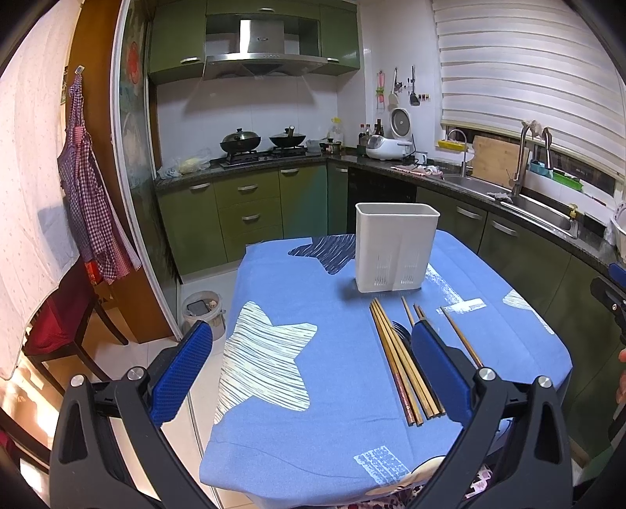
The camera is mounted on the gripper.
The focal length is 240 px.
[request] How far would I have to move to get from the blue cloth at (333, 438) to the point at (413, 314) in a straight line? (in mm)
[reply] 250 millimeters
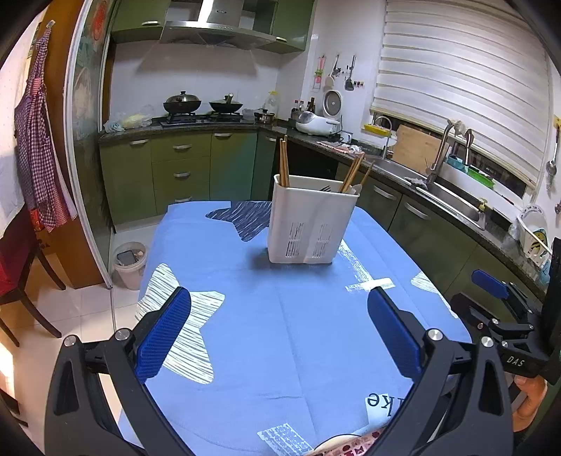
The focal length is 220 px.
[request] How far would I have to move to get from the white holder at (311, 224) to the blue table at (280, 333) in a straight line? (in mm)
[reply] 183 millimeters
